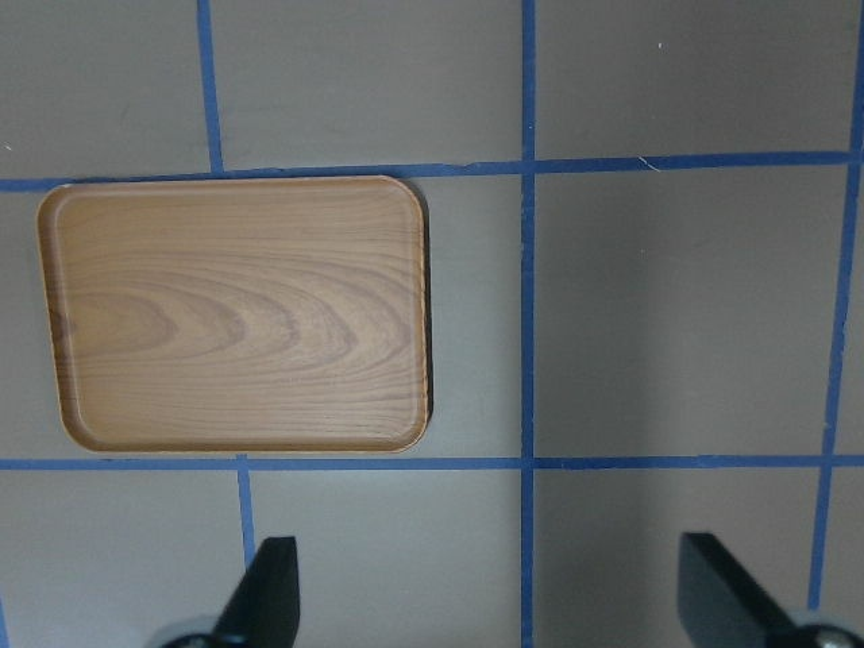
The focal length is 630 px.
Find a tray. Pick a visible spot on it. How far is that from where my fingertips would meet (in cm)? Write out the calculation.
Where the fingertips would meet: pixel (484, 550), depth ≈ 16.0 cm
Tray: pixel (230, 313), depth ≈ 51.2 cm
Ahead = object depth - fingertip depth = 51.2 - 16.0 = 35.2 cm
Right of the fingertips ≈ -18.0 cm
Down from the fingertips ≈ -6.8 cm
Straight-line distance = √(ahead² + right² + down²) = √(35.2² + (-18.0)² + (-6.8)²) = 40.1 cm
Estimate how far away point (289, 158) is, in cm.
48.8
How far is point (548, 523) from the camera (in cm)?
53.2
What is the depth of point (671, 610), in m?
0.541
